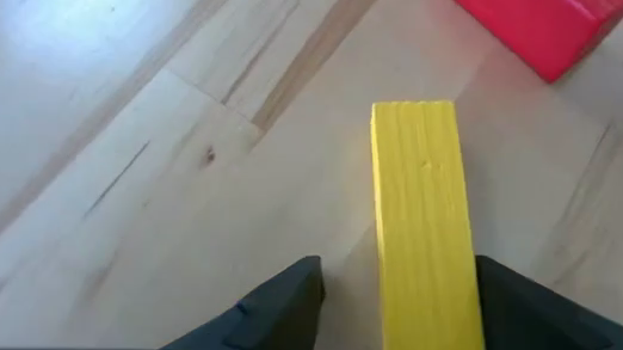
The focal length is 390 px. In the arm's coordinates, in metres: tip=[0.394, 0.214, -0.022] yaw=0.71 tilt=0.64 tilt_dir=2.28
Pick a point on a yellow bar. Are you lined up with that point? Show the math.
Yellow bar: pixel (425, 231)
Going straight down, the gripper lands at: (401, 276)
Offset right in the picture ≈ 0.004 m
Offset up in the picture ≈ 0.008 m
Picture right, in the arm's axes = (cos(yaw), sin(yaw)) = (cos(0.71), sin(0.71)) = (0.758, 0.652)
Picture up, in the arm's axes = (-sin(yaw), cos(yaw)) = (-0.652, 0.758)
Move = offset right × picture right + offset up × picture up = 0.004 × (0.758, 0.652) + 0.008 × (-0.652, 0.758) = (-0.002, 0.009) m
Goal = tip + move = (0.394, 0.214) + (-0.002, 0.009) = (0.392, 0.223) m
Length of the move = √((-0.002)² + 0.009²) = 0.009 m
Lined up (within 0.02 m)? 0.009 < 0.02, so yes
